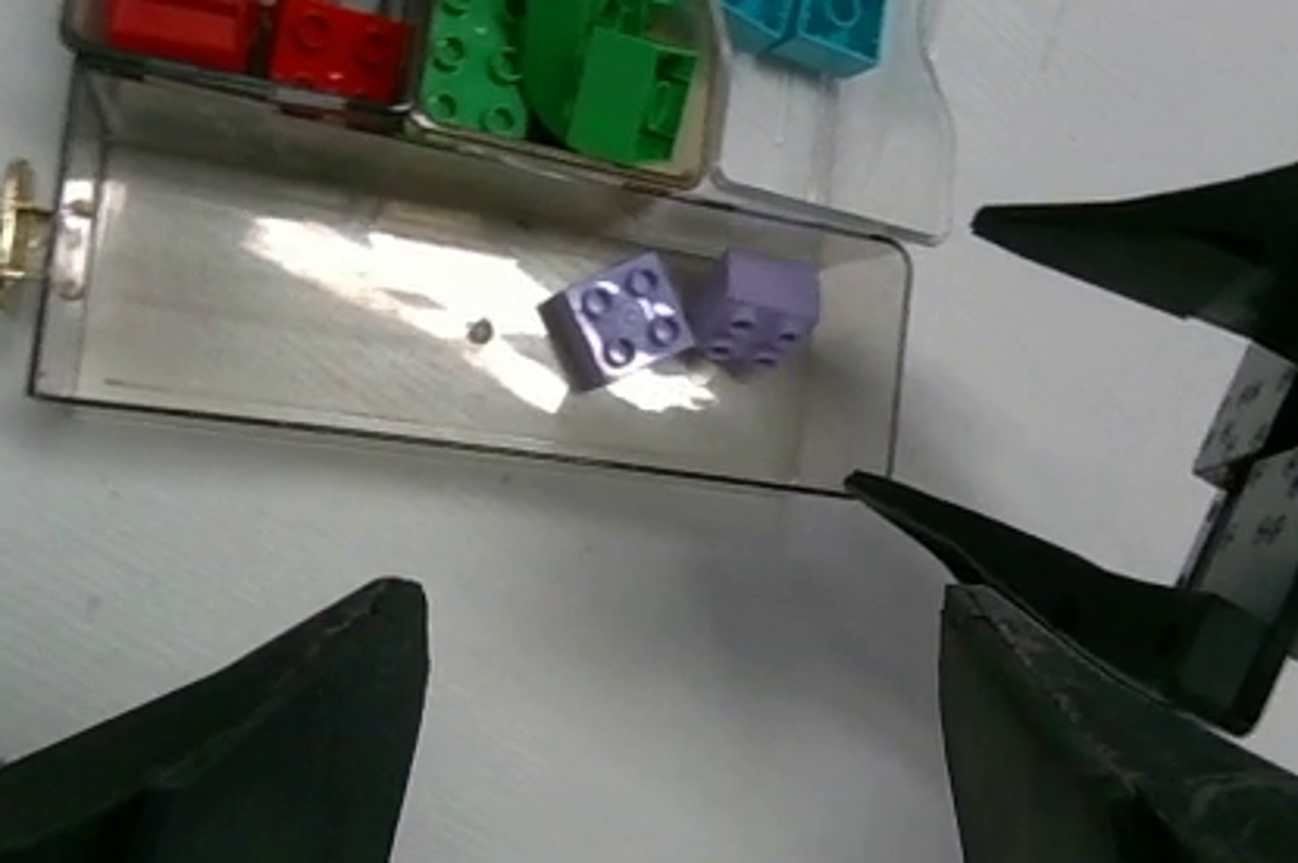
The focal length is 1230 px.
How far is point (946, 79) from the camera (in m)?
0.441
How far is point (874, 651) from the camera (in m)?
0.428
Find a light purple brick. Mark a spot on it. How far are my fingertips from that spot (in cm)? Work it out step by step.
Where the fingertips would meet: at (676, 610), depth ≈ 14.9 cm
Light purple brick: at (614, 320), depth ≈ 37.2 cm
Forward = object depth - fingertip depth = 37.2 - 14.9 = 22.3 cm
Right of the fingertips ≈ -2.7 cm
Down from the fingertips ≈ -6.2 cm
Straight-line distance = sqrt(forward^2 + right^2 + down^2) = sqrt(22.3^2 + (-2.7)^2 + (-6.2)^2) = 23.3 cm
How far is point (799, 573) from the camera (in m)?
0.417
